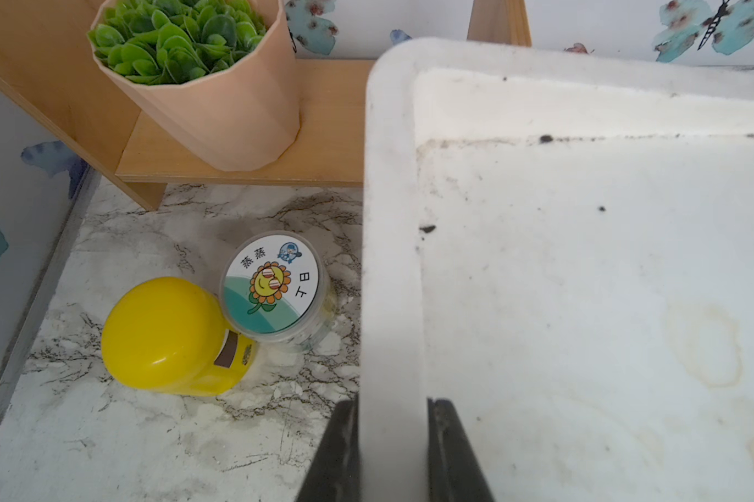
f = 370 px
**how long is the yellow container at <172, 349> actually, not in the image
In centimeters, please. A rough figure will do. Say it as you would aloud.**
Eleven centimetres

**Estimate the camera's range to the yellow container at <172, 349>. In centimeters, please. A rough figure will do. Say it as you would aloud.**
Twenty-five centimetres

